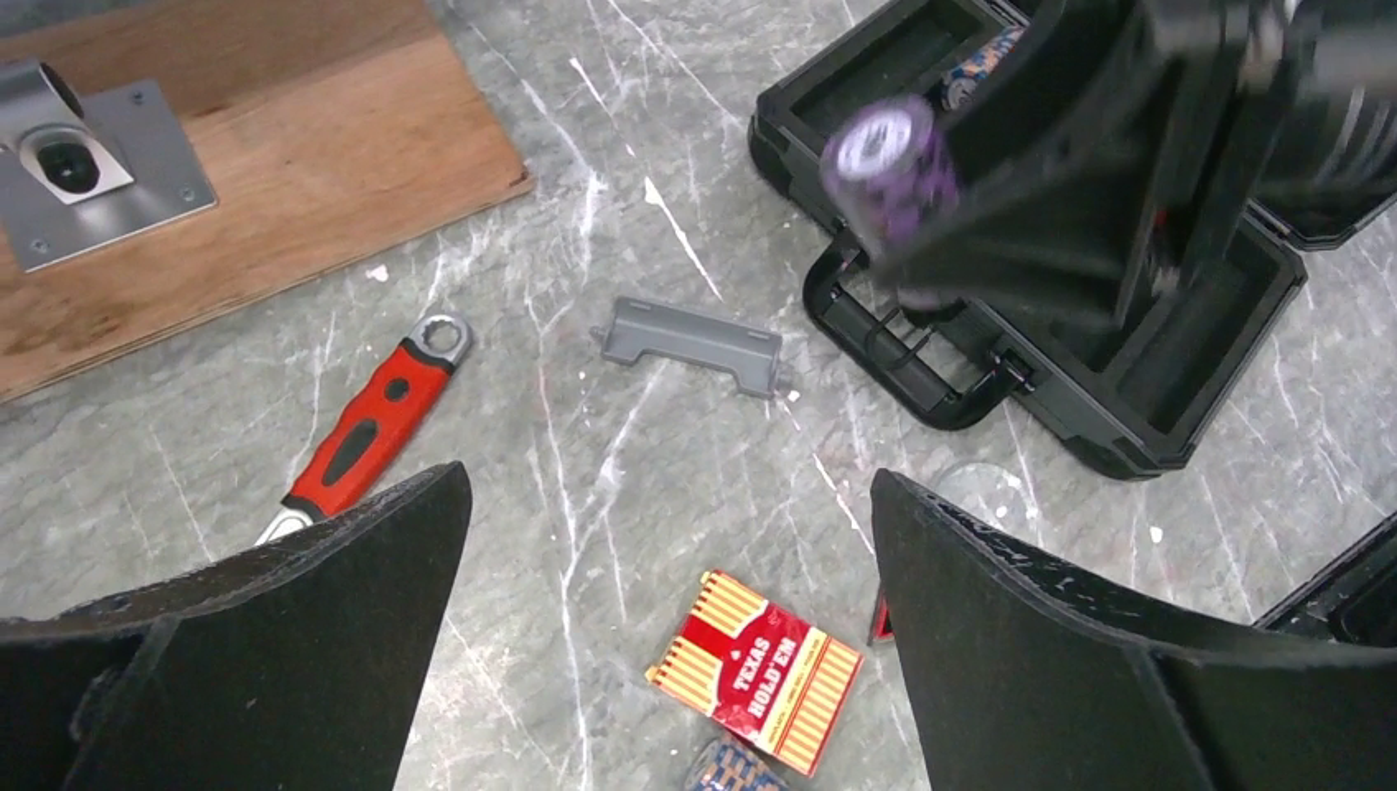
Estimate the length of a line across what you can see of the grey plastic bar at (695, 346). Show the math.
Real size ≈ 10.7 cm
Opposite edges: (606, 325), (779, 366)
Size in pixels = √((779 - 606)² + (366 - 325)²) = 178 px
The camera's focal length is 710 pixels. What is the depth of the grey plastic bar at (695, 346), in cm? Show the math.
Distance = focal length × real size / size in pixels = 710 × 10.7 / 178 = 42.7 cm
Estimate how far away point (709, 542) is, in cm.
39.7
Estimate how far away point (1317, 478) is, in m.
0.47
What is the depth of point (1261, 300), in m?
0.45
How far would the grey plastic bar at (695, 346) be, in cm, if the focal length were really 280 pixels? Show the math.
Distance = focal length × real size / size in pixels = 280 × 10.7 / 178 = 16.8 cm
